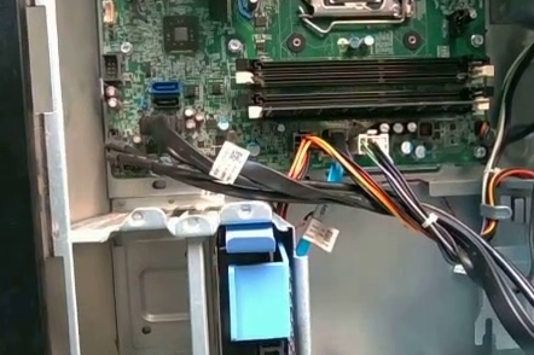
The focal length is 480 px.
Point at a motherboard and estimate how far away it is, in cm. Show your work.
Position in the image: (260, 27)
Endpoints: (102, 39), (483, 39)
Apparent size = 483 − 102 = 381 px
Real size ≈ 24.3 cm
Depth = focal length × real size / apparent size = 480 × 24.3 / 381 = 30.6 cm
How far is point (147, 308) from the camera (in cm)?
31.6
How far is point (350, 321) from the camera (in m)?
0.334
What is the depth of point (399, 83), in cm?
30.0
